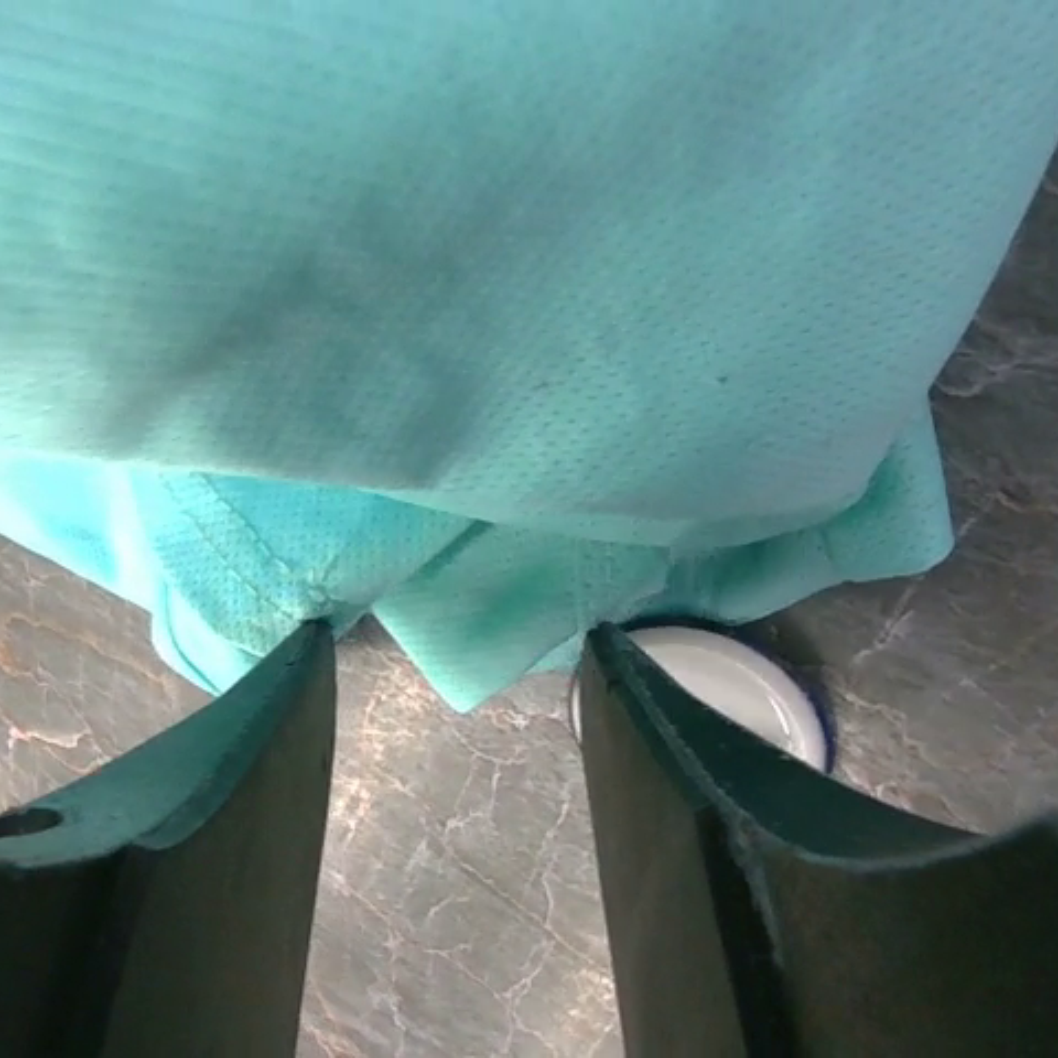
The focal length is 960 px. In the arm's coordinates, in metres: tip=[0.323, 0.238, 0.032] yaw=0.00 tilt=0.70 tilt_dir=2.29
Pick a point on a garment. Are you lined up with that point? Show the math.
Garment: at (422, 314)
Where the gripper would land if it went straight down: (456, 639)
Offset right in the image ~ 0.020 m (measured parallel to the ground, though from here the point appears left of the landing spot)
Offset up in the image ~ 0.057 m
Image right, in the arm's axes = (cos(yaw), sin(yaw)) = (cos(0.00), sin(0.00)) = (1.000, 0.000)
Image up, in the arm's axes = (-sin(yaw), cos(yaw)) = (0.000, 1.000)
Move = offset right * image right + offset up * image up = 0.020 * (1.000, 0.000) + 0.057 * (0.000, 1.000) = (0.020, 0.057) m
Goal = tip + move = (0.323, 0.238) + (0.020, 0.057) = (0.343, 0.295) m
Length of the move = sqrt(0.020**2 + 0.057**2) = 0.060 m
Lined up (within 0.02 m)? 0.060 >= 0.02, so no
